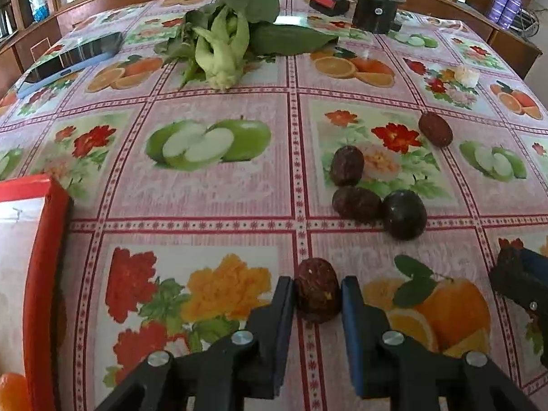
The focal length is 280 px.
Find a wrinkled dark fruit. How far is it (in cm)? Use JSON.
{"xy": [318, 295], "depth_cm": 11.1}
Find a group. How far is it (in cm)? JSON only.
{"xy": [376, 200], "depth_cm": 14.3}
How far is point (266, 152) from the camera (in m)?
0.170
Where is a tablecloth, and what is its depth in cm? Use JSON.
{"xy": [230, 191], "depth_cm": 15.1}
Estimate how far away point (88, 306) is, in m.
0.102
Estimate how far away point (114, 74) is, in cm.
20.6
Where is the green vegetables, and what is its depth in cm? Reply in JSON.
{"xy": [225, 42], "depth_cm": 18.5}
